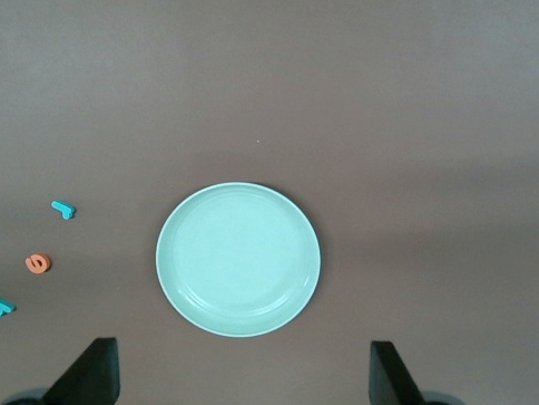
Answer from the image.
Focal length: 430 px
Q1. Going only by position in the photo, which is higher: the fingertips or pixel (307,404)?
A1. the fingertips

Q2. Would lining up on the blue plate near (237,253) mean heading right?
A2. no

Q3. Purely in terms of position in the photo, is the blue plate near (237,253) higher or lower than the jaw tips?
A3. higher

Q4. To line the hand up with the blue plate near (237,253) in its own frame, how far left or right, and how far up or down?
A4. 34 mm to the left and 58 mm down

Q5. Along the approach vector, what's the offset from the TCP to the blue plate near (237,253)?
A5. 371 mm

